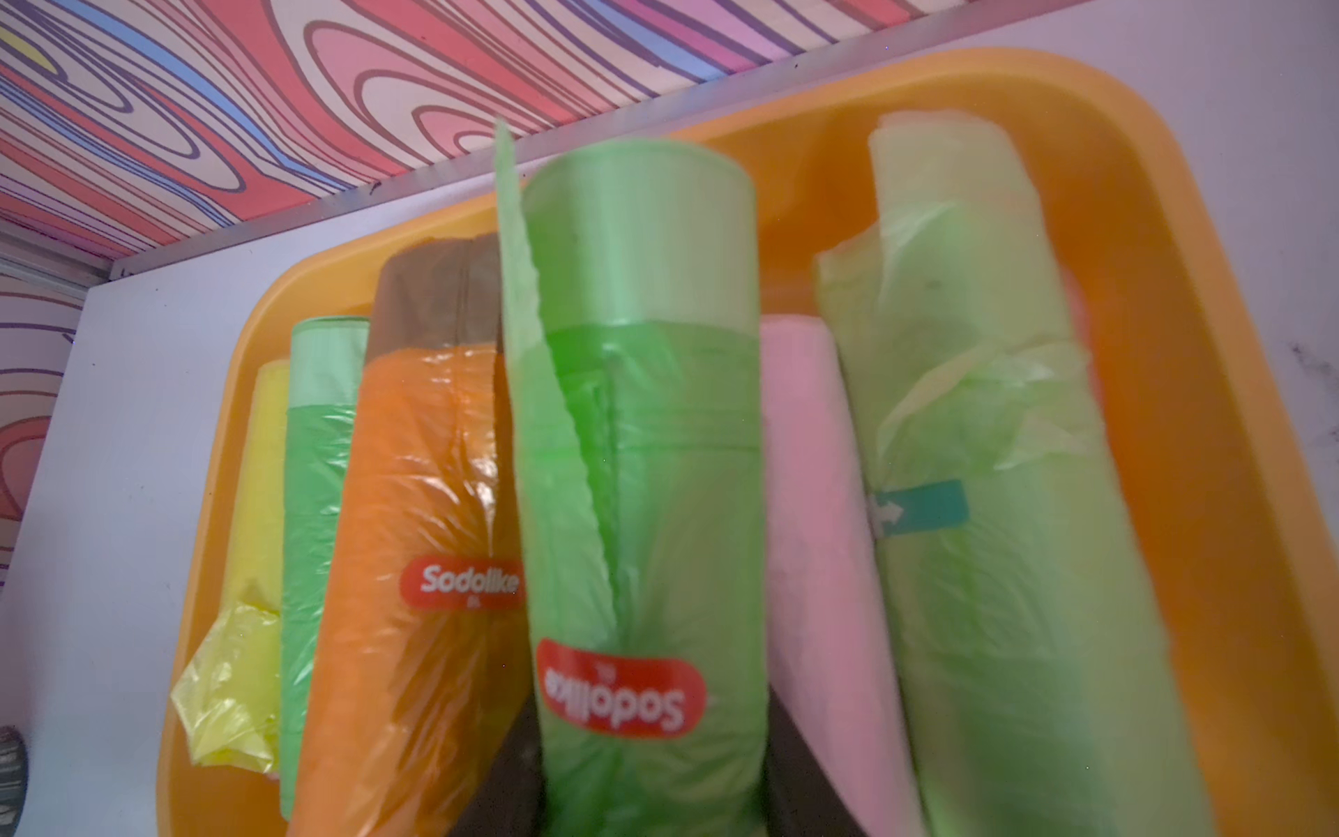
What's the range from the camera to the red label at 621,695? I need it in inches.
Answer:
I'd say 2.6 in.
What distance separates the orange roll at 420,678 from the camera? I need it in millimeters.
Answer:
It's about 96 mm away.
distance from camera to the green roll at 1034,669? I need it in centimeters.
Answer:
It's about 9.0 cm away.
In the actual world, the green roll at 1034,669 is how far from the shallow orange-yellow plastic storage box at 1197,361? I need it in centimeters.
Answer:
approx 7.9 cm
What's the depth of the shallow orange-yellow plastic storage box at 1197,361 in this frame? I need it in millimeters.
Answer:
It's about 107 mm away.
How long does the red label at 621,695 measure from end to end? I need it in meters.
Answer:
Roughly 0.025 m.
